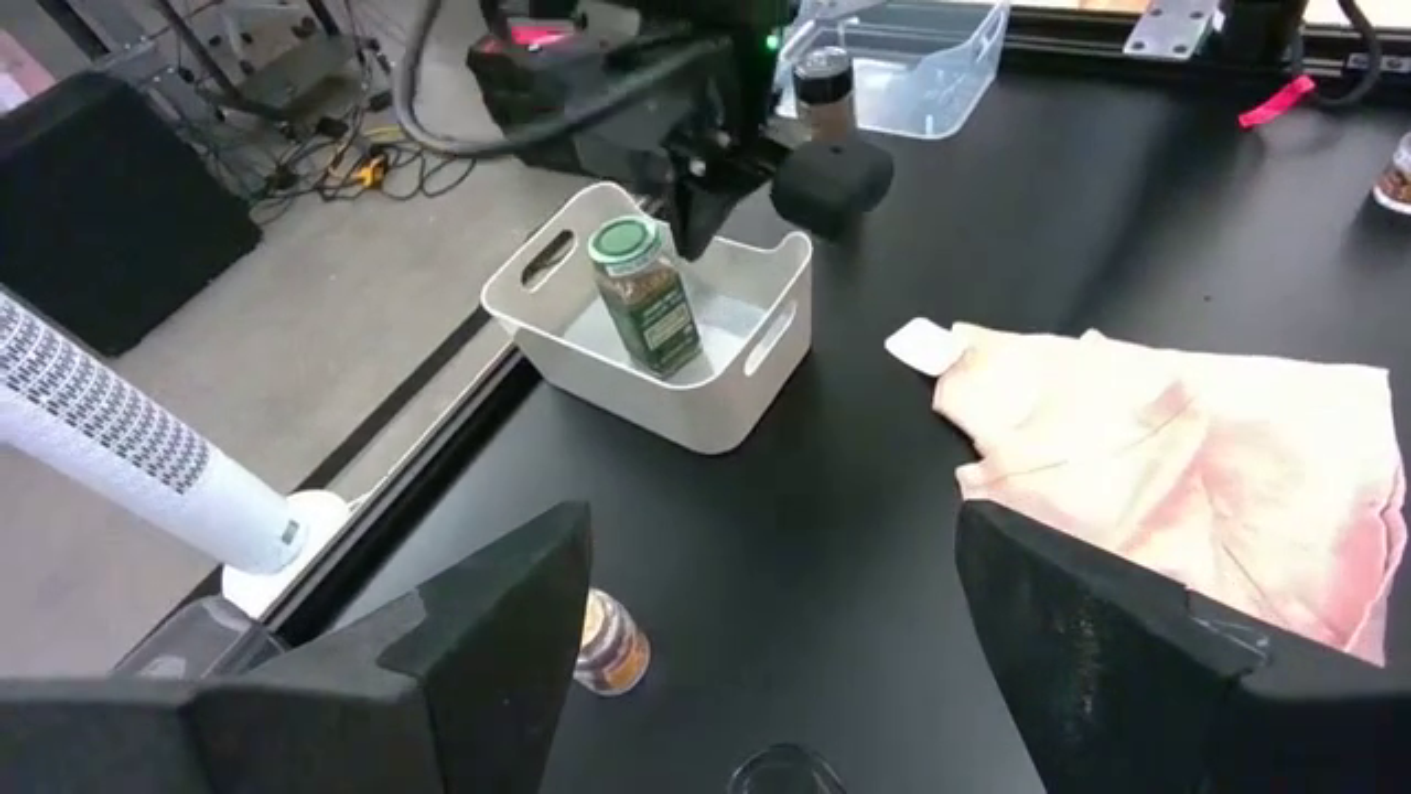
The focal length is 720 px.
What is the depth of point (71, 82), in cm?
198.1
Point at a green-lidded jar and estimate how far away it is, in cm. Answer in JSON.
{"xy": [640, 279], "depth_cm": 42.4}
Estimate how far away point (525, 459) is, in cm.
49.0
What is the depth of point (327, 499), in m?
1.497
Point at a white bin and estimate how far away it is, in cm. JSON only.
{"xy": [702, 406], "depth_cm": 41.1}
